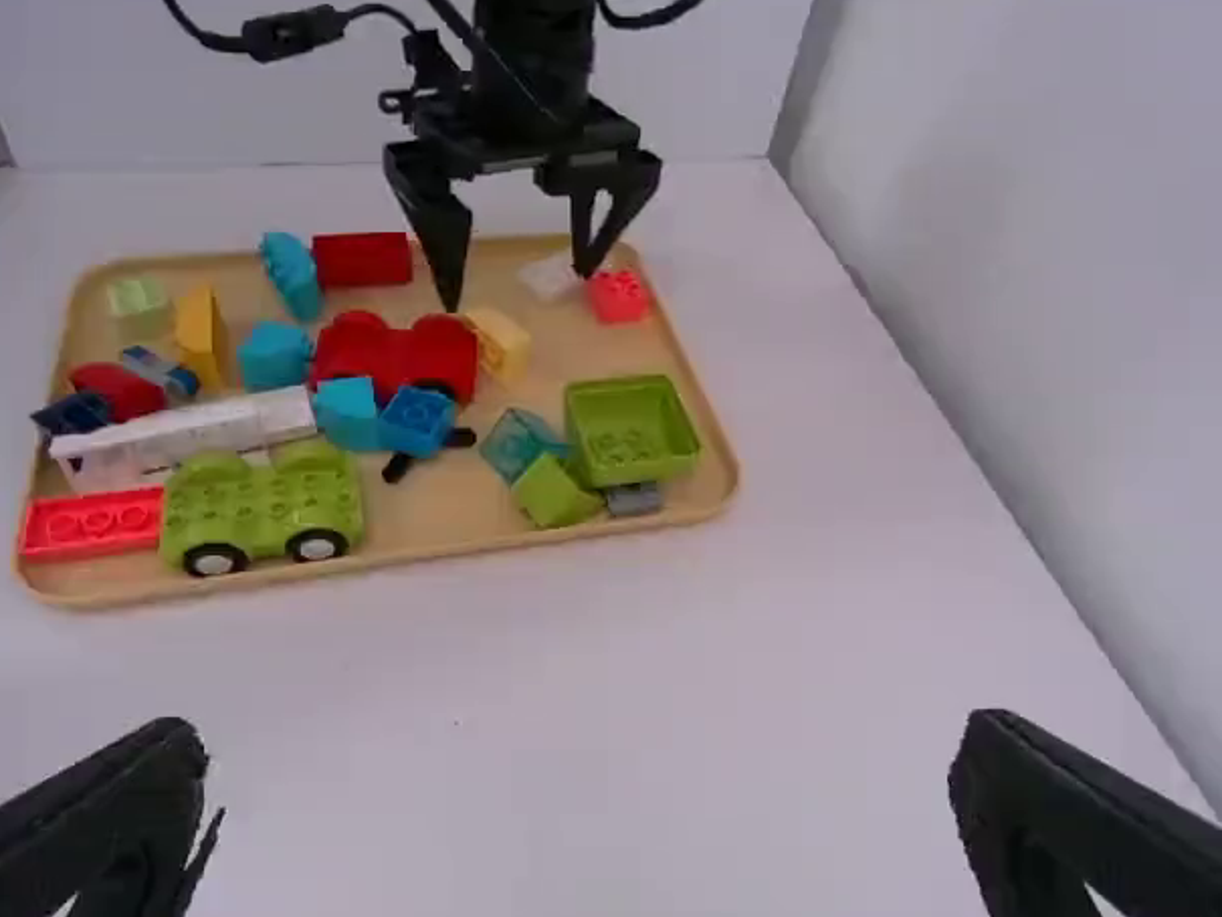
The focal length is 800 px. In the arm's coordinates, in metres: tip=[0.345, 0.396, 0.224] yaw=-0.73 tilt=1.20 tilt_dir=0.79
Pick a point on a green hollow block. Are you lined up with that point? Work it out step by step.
Green hollow block: pixel (629, 429)
Spot straight below the gripper: below the picture
Error right in the picture ≈ 0.053 m
Error up in the picture ≈ 0.277 m
Picture right, in the arm's axes = (cos(yaw), sin(yaw)) = (cos(-0.73), sin(-0.73)) = (0.745, -0.667)
Picture up, in the arm's axes = (-sin(yaw), cos(yaw)) = (0.667, 0.745)
Move = error right × picture right + error up × picture up = 0.053 × (0.745, -0.667) + 0.277 × (0.667, 0.745) = (0.224, 0.171) m
Target = tip + move = (0.345, 0.396) + (0.224, 0.171) = (0.569, 0.567) m
Distance to move = √(0.224² + 0.171²) = 0.282 m
Lined up (within 0.02 m)? 0.282 ≥ 0.02, so no
